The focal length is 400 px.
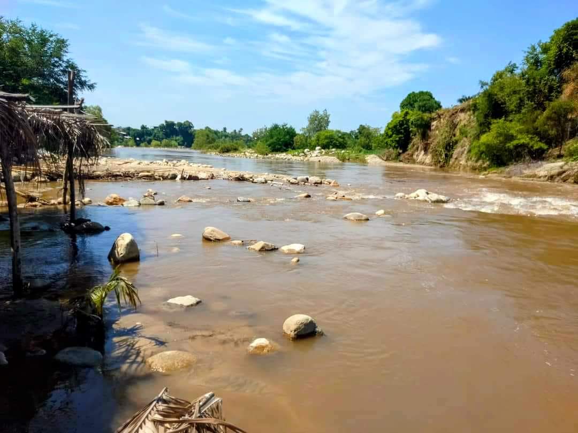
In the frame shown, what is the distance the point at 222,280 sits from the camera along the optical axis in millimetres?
6398

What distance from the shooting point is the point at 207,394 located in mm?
2484

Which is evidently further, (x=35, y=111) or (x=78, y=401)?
(x=35, y=111)

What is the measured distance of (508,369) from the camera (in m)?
3.98

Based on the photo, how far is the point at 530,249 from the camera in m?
8.77

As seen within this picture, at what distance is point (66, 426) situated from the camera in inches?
116

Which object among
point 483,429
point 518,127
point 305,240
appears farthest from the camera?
point 518,127

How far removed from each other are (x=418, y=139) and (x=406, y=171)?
16.2m

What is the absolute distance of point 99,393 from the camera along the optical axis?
3381mm

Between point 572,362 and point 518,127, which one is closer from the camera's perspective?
point 572,362

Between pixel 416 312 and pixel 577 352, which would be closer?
pixel 577 352

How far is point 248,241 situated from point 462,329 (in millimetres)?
5203

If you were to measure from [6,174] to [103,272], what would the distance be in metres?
2.17

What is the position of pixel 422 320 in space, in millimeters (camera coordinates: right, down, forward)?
(1712, 1335, 5066)

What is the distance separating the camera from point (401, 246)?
8945 mm

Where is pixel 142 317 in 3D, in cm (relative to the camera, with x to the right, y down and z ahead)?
(-183, 126, 493)

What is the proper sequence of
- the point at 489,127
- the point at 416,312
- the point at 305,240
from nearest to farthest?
the point at 416,312, the point at 305,240, the point at 489,127

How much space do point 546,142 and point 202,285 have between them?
97.3ft

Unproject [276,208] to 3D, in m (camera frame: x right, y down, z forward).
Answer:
(-0.45, -0.28, 14.24)

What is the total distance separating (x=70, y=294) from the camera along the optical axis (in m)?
5.58

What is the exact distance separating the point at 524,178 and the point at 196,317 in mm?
26974

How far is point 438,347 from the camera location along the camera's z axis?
441cm

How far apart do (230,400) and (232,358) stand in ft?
2.26
